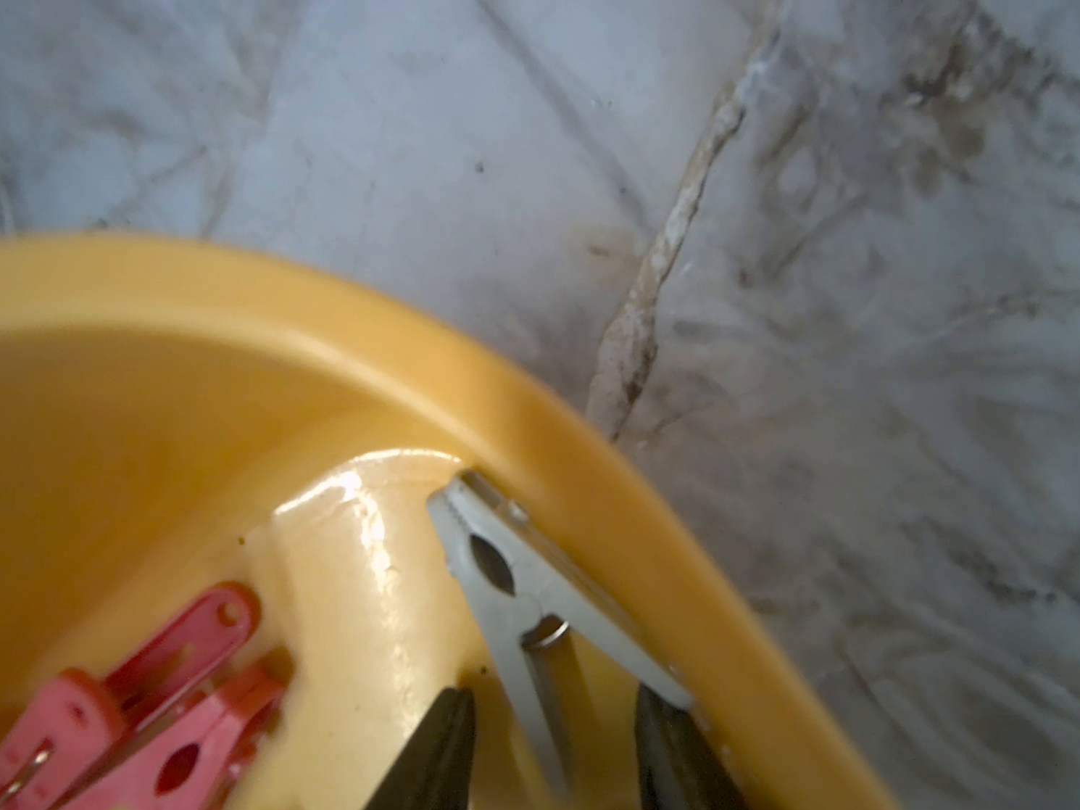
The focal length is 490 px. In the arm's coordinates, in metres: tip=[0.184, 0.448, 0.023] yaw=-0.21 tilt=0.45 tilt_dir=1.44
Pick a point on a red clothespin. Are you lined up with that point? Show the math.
Red clothespin: at (82, 717)
Spot straight below the gripper: (560, 712)
Error right in the picture ≈ -0.086 m
Error up in the picture ≈ 0.002 m
Picture right, in the arm's axes = (cos(yaw), sin(yaw)) = (cos(-0.21), sin(-0.21)) = (0.978, -0.208)
Picture up, in the arm's axes = (-sin(yaw), cos(yaw)) = (0.208, 0.978)
Move = error right × picture right + error up × picture up = -0.086 × (0.978, -0.208) + 0.002 × (0.208, 0.978) = (-0.084, 0.020) m
New position = tip + move = (0.184, 0.448) + (-0.084, 0.020) = (0.100, 0.468) m
Length of the move = √((-0.084)² + 0.020²) = 0.086 m
Lined up (within 0.02 m)? 0.086 ≥ 0.02, so no
